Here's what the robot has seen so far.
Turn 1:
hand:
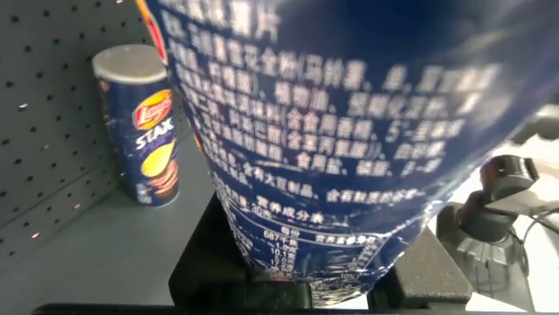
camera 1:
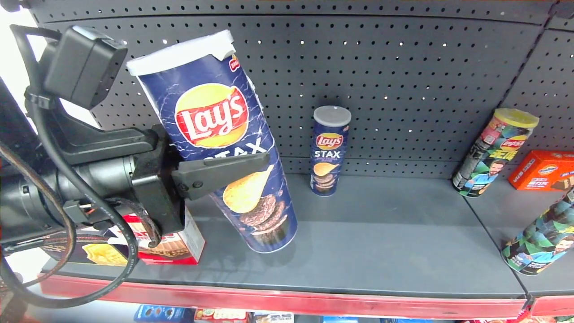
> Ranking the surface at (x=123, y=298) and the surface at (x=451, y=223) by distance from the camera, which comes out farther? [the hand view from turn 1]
surface at (x=451, y=223)
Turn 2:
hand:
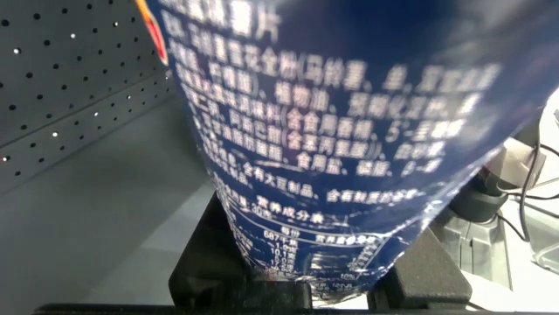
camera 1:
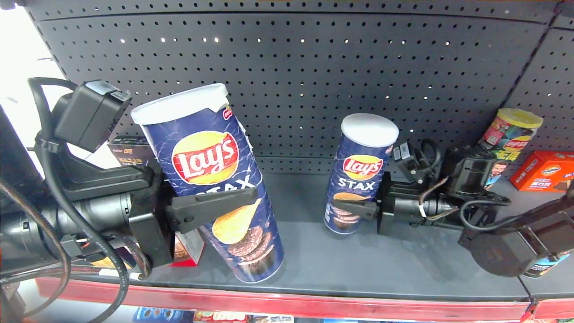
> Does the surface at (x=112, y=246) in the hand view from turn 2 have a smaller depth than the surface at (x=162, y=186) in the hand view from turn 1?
Yes.
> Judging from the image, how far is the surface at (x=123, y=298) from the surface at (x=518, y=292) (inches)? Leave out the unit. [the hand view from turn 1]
18.7
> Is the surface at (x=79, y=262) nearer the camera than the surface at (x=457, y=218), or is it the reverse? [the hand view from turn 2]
surface at (x=79, y=262)
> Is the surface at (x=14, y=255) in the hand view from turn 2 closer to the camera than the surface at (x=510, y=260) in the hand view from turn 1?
Yes.
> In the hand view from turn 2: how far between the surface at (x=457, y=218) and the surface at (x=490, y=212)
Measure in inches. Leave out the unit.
1.8
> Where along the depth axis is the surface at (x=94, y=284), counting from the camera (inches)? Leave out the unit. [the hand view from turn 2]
9.9
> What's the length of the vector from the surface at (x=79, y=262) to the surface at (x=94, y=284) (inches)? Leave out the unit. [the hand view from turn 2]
1.1
